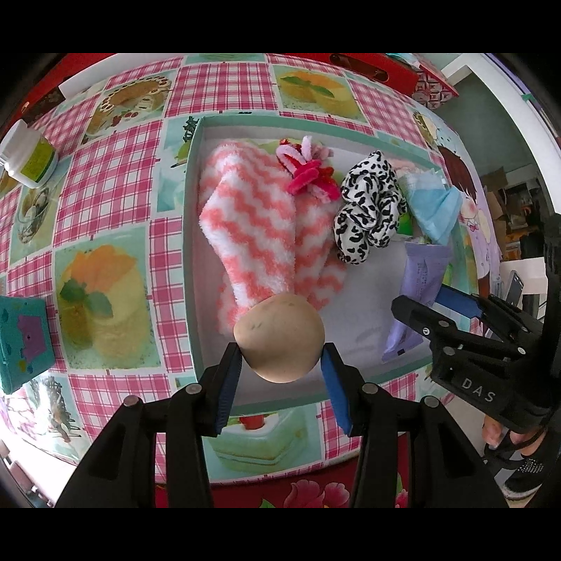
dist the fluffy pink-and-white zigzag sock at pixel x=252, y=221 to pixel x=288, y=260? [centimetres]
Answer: 3.1 cm
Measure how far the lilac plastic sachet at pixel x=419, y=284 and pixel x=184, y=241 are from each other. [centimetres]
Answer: 16.6 cm
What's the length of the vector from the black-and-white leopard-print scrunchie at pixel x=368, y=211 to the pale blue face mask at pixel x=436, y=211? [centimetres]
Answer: 10.3 cm
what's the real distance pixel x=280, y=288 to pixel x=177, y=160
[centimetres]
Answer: 15.0 cm
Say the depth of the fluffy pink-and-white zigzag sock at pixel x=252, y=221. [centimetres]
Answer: 11.9 cm
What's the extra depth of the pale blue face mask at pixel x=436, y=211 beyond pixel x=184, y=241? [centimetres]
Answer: 3.0 cm
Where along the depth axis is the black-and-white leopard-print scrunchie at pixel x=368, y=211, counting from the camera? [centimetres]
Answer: 12.0 cm
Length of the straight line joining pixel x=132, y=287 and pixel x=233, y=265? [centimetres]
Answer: 9.7 cm
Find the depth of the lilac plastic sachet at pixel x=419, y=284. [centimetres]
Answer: 13.6 cm
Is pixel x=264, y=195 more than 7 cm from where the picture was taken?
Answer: Yes
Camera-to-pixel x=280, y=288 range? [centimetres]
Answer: 12.0 cm
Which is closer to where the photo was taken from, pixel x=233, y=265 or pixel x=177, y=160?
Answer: Pixel x=233, y=265
